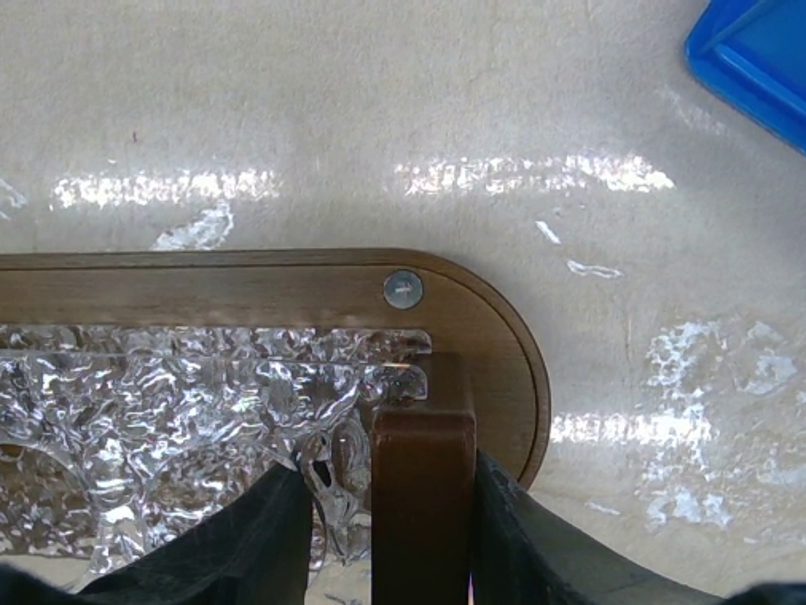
Question: Determine the left-right offset of the blue basket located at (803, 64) from the fingertips. [mm]
Answer: 100 millimeters to the right.

Question: Quick check: fingertips to the blue basket, along the approach axis, how far in mm?
Answer: About 76 millimeters.

